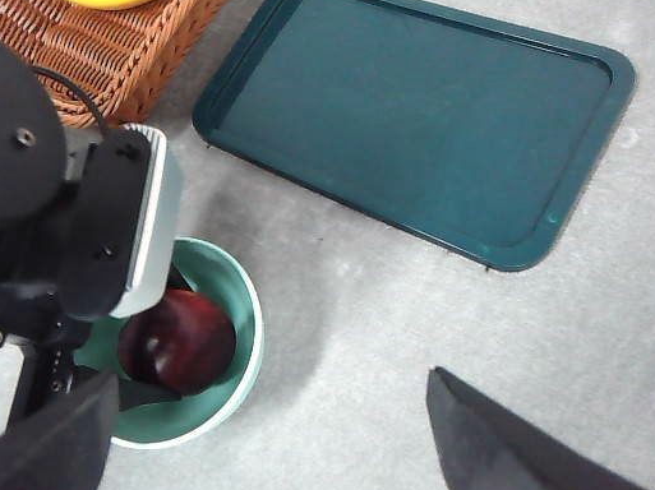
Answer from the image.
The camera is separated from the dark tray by 15.3 inches.
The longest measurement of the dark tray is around 10.5 inches.
